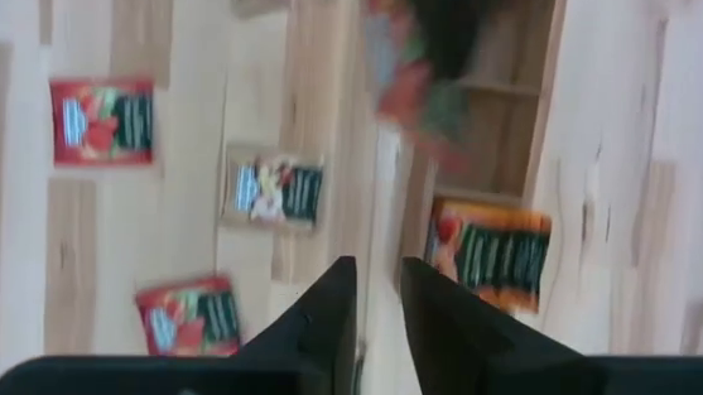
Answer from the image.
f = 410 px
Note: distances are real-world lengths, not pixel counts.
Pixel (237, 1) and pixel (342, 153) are 14 cm apart.
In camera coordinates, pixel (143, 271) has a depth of 32 cm.
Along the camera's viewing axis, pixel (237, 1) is 31 cm out.
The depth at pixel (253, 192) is 32 cm.
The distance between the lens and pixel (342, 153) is 33 cm.
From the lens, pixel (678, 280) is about 35 cm away.
